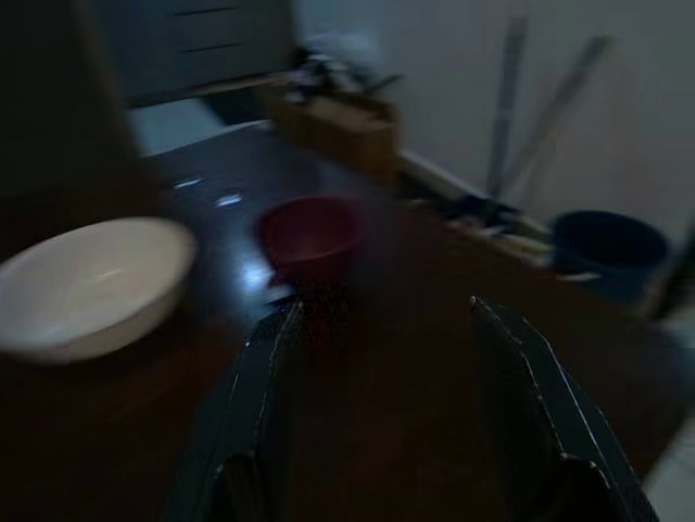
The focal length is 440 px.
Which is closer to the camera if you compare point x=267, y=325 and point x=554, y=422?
point x=554, y=422
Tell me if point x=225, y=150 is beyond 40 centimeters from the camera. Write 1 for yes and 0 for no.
1
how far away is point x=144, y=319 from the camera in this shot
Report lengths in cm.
approx. 35.2 centimeters
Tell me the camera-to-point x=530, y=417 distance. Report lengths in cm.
approx. 7.4 centimeters
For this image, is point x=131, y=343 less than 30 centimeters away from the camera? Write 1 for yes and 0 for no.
0
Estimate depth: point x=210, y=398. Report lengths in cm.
approx. 7.6 centimeters
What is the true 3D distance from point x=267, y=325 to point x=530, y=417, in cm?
approx. 5.2 centimeters
